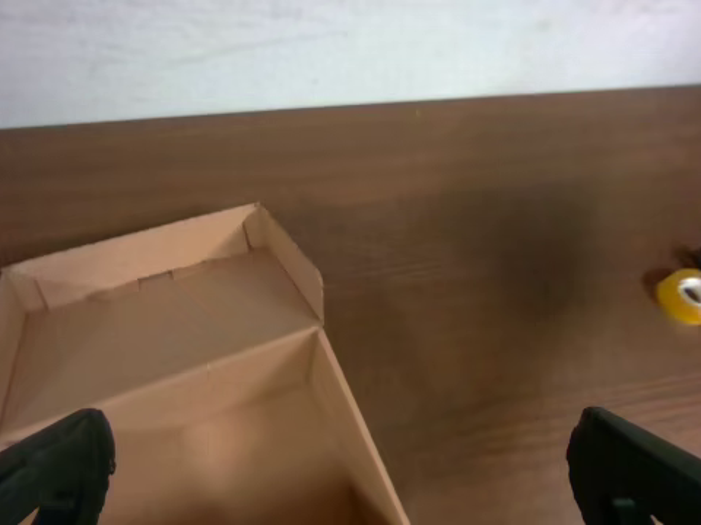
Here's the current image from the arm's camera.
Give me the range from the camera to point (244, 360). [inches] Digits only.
12.0
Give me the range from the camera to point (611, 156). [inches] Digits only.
23.1
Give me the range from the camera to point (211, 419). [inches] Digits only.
14.4
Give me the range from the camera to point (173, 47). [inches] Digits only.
18.4
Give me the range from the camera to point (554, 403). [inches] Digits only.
16.1
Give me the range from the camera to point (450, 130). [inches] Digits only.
22.7
